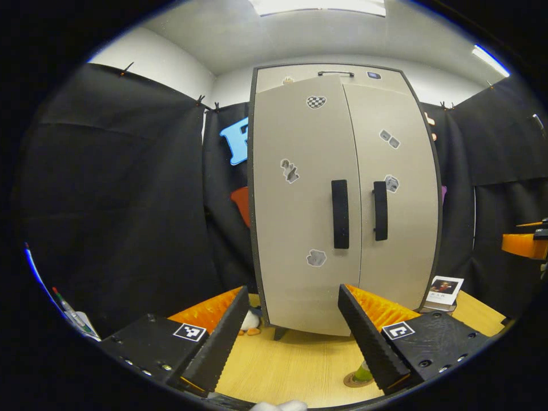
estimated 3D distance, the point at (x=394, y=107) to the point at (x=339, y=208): 329mm
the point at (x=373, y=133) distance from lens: 308mm
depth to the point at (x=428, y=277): 328mm
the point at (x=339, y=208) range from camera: 319mm
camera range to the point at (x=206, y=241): 1097mm
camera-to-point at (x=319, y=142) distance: 345mm
